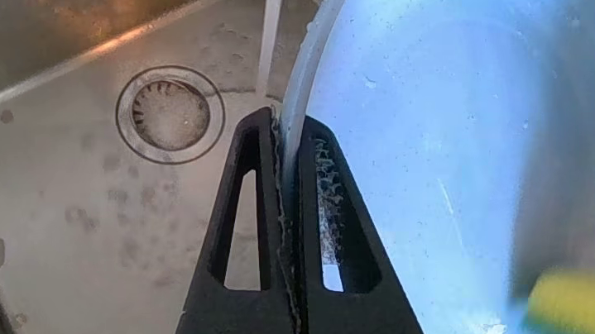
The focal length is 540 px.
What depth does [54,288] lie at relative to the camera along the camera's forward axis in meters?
0.480

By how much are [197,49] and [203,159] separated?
136 millimetres

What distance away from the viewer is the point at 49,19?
0.484 meters

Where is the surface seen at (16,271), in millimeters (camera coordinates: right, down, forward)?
(-265, 99, 475)

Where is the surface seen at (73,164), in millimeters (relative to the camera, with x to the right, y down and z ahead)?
(-230, -3, 523)

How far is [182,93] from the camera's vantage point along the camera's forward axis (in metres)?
0.578

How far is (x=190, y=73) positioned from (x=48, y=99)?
157mm

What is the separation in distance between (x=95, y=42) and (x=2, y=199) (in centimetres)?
19.4

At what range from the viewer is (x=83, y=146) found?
1.746ft

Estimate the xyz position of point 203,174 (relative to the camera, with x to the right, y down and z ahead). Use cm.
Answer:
(-9.9, 0.7, 55.2)

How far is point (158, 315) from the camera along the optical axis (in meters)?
0.495

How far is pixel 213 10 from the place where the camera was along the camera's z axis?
0.623 meters

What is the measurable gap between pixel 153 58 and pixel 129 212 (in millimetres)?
181

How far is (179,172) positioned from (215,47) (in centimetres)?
15.8

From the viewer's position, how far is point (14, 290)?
469 millimetres

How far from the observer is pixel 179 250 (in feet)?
1.708

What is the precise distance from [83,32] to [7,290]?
26.8cm

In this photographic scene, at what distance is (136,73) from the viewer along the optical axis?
573 mm
